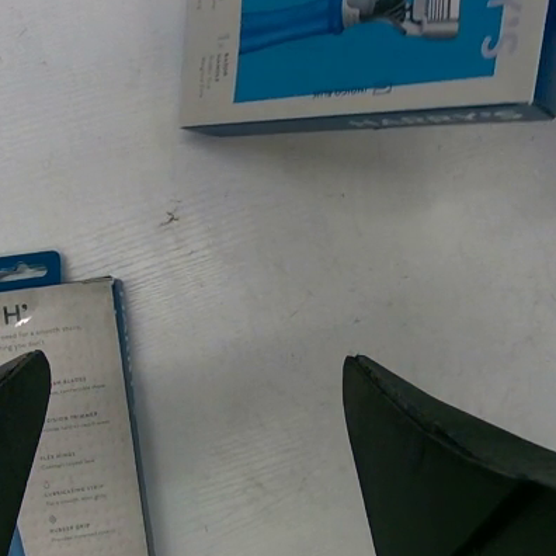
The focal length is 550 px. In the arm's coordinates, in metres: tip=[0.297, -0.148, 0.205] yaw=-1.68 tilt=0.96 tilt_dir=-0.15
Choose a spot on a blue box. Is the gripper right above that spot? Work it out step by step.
Blue box: pixel (301, 44)
Going straight down, the gripper lands at: (190, 351)
Gap right in the image ≈ 0.048 m
Gap up in the image ≈ 0.146 m
Image right, in the arm's axes = (cos(yaw), sin(yaw)) = (cos(-1.68), sin(-1.68)) = (-0.109, -0.994)
Image up, in the arm's axes = (-sin(yaw), cos(yaw)) = (0.994, -0.109)
Move = gap right × image right + gap up × image up = 0.048 × (-0.109, -0.994) + 0.146 × (0.994, -0.109) = (0.140, -0.064) m
Target = tip + move = (0.297, -0.148) + (0.140, -0.064) = (0.437, -0.212) m
Distance to move = √(0.140² + (-0.064)²) = 0.154 m
Lined up (within 0.02 m)? 0.154 ≥ 0.02, so no
